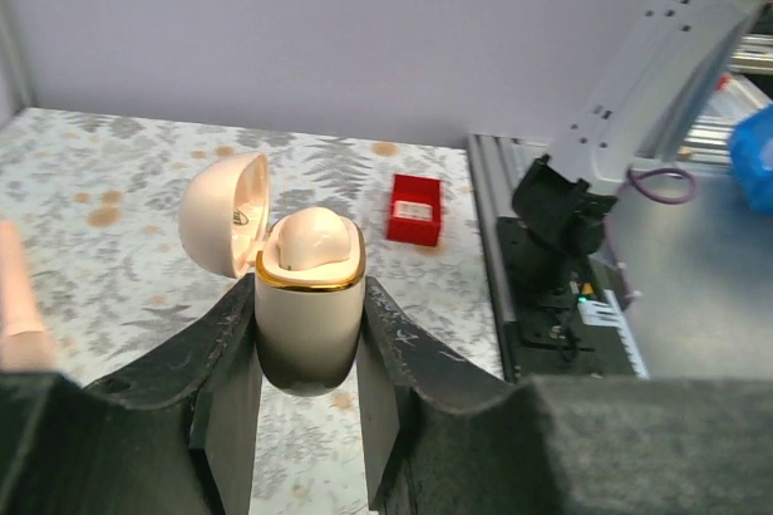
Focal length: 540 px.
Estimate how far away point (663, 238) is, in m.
0.684
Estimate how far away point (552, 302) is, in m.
0.576
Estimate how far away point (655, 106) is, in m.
0.460
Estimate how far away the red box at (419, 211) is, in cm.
67.8
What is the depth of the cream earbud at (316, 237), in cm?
10.5
